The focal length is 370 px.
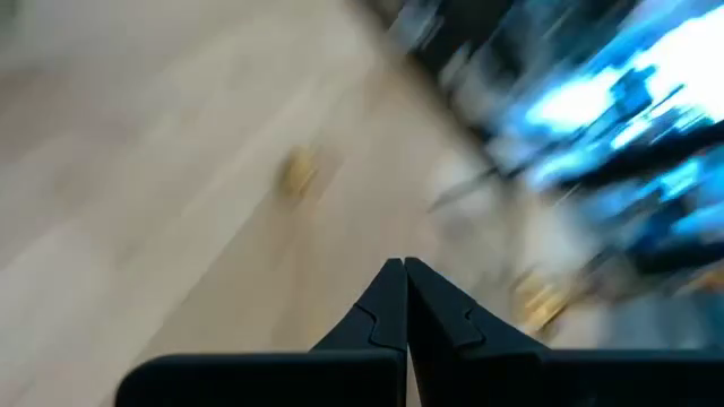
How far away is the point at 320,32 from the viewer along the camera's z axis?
527 mm

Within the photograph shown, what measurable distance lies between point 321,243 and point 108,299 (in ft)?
0.65

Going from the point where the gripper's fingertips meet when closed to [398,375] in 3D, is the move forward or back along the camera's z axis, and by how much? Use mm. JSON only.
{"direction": "back", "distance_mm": 73}

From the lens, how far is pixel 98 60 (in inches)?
11.67

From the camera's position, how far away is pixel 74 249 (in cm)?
24.3

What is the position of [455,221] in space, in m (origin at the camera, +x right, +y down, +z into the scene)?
(0.150, 0.023, 0.608)

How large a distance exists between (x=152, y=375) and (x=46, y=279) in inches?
10.43

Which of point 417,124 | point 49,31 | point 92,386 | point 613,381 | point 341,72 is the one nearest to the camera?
point 613,381

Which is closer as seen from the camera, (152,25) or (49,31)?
(49,31)

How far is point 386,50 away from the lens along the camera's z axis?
64.6 cm

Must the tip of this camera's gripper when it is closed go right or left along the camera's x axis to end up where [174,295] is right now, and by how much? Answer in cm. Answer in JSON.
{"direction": "left", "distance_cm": 15.4}

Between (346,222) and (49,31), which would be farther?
(346,222)

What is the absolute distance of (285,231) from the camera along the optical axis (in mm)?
366

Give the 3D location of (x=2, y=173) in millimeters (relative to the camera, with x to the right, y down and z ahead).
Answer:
(-231, -21, 231)

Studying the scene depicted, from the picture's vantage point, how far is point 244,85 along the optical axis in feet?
1.30

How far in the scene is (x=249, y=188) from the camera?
0.35m

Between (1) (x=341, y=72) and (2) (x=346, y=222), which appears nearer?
(2) (x=346, y=222)

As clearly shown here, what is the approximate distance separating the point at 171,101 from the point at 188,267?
153 mm

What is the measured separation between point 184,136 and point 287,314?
0.612 feet

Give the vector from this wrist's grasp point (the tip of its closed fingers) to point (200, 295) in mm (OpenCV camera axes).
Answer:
(-140, 51, 180)

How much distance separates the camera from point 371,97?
0.56m

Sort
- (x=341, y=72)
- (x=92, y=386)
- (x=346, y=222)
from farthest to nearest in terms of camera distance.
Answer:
1. (x=341, y=72)
2. (x=346, y=222)
3. (x=92, y=386)

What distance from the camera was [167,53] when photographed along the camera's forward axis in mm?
342

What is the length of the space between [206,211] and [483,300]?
1.467 ft

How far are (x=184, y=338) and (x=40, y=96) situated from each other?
20.3cm

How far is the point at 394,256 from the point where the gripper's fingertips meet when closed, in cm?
36.4

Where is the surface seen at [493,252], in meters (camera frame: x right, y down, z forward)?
(0.235, 0.083, 0.667)
